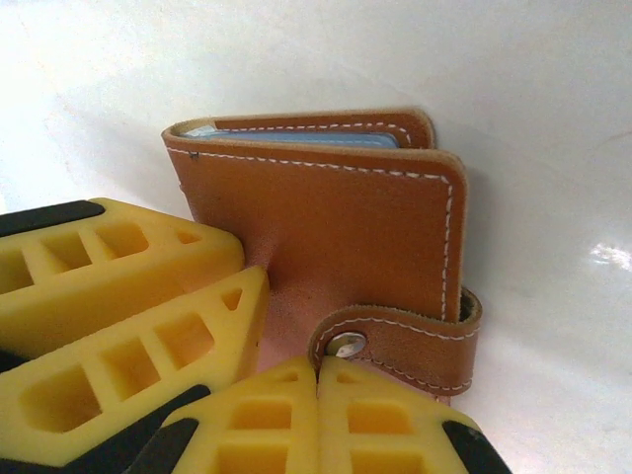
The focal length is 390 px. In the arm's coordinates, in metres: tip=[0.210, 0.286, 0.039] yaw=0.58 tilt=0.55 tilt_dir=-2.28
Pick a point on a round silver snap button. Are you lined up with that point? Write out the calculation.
Round silver snap button: pixel (347, 344)
Where the gripper would land: (366, 307)
Error right in the image ≈ 0.005 m, ignoring height (the point only appears left of the landing spot because of the viewpoint)
Error up in the image ≈ 0.013 m, ignoring height (the point only appears below the landing spot because of the viewpoint)
Image right, in the arm's axes = (cos(yaw), sin(yaw)) = (cos(0.58), sin(0.58)) = (0.836, 0.548)
Image up, in the arm's axes = (-sin(yaw), cos(yaw)) = (-0.548, 0.836)
Move = error right * image right + error up * image up = 0.005 * (0.836, 0.548) + 0.013 * (-0.548, 0.836) = (-0.003, 0.014) m
Target = tip + move = (0.210, 0.286) + (-0.003, 0.014) = (0.207, 0.300) m
Distance to move = sqrt((-0.003)^2 + 0.014^2) = 0.014 m
Lined up (within 0.02 m)? 0.014 < 0.02, so yes
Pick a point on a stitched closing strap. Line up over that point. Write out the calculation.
Stitched closing strap: pixel (405, 341)
Where the gripper would land: (366, 307)
Error right in the image ≈ 0.016 m
Error up in the image ≈ 0.016 m, ignoring height (the point only appears below the landing spot because of the viewpoint)
Image right, in the arm's axes = (cos(yaw), sin(yaw)) = (cos(0.58), sin(0.58)) = (0.836, 0.548)
Image up, in the arm's axes = (-sin(yaw), cos(yaw)) = (-0.548, 0.836)
Move = error right * image right + error up * image up = 0.016 * (0.836, 0.548) + 0.016 * (-0.548, 0.836) = (0.005, 0.022) m
Target = tip + move = (0.210, 0.286) + (0.005, 0.022) = (0.215, 0.308) m
Distance to move = sqrt(0.005^2 + 0.022^2) = 0.023 m
Lined up to begin with (within 0.02 m)? 0.023 >= 0.02, so no
